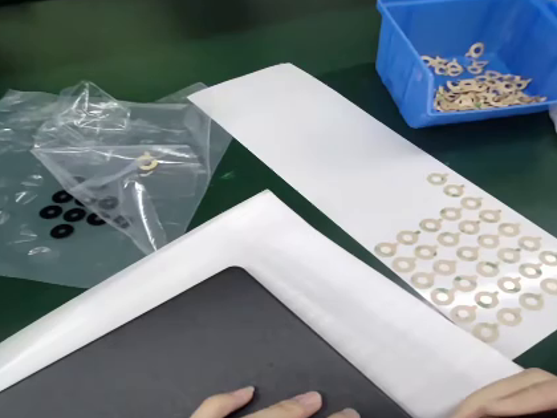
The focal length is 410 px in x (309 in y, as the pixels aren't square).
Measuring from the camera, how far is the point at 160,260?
224mm

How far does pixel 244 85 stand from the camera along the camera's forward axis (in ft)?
1.186

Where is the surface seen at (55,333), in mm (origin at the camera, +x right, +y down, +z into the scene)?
(-107, 81, 201)

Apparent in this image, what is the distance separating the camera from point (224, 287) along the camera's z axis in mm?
217

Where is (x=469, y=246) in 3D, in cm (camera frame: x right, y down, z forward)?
(11.7, 3.0, 23.9)

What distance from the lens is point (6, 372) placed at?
0.191 metres

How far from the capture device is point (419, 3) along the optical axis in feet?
1.078

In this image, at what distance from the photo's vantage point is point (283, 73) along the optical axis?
371 mm

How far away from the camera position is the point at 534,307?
0.208 metres

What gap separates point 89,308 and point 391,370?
15.4cm

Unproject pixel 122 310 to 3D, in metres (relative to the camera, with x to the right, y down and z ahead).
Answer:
(-0.078, 0.069, 0.208)

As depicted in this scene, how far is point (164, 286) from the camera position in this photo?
8.48 inches

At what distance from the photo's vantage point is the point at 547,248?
9.19 inches

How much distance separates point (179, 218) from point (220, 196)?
35 millimetres
